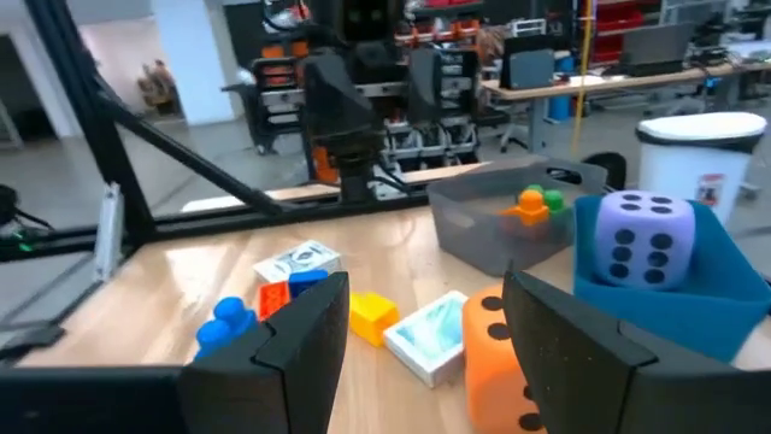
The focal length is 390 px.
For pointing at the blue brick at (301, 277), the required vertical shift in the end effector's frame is down.
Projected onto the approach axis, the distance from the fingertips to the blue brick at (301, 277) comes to 28 cm.
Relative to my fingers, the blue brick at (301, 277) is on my left.
